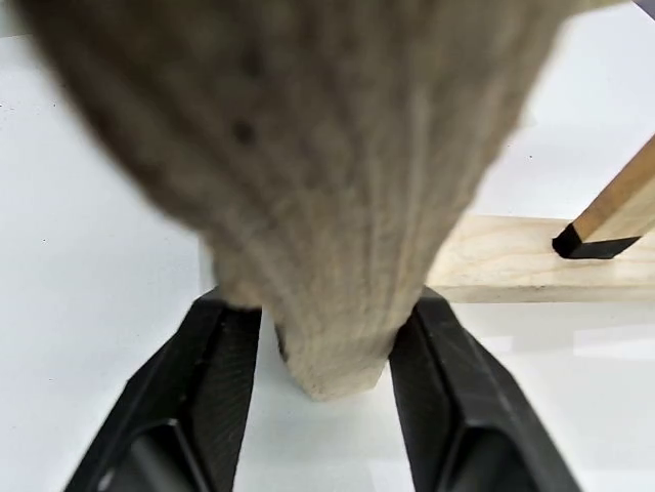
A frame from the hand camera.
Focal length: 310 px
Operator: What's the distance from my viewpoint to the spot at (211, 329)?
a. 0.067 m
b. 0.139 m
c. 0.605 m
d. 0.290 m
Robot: a. 0.067 m
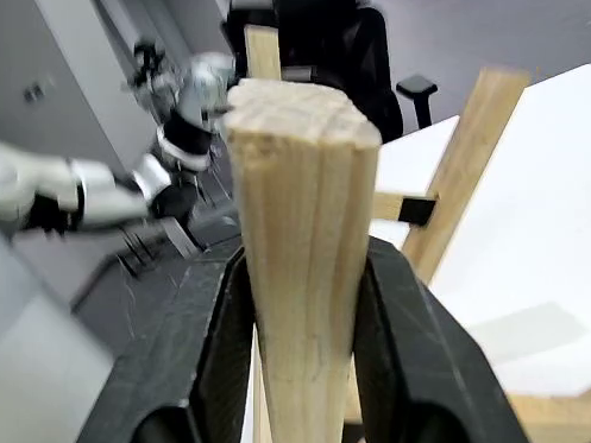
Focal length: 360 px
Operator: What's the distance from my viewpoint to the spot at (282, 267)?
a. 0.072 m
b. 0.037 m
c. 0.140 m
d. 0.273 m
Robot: a. 0.072 m
